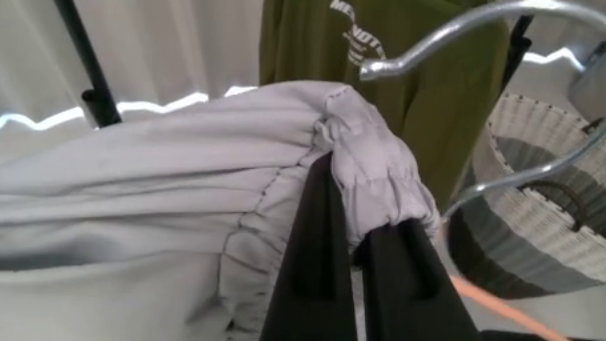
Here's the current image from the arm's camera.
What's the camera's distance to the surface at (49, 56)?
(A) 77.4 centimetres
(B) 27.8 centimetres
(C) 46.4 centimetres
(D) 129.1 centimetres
(D)
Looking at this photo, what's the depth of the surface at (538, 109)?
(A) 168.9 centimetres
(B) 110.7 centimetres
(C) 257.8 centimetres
(B)
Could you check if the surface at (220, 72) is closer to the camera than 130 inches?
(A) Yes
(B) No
(A)
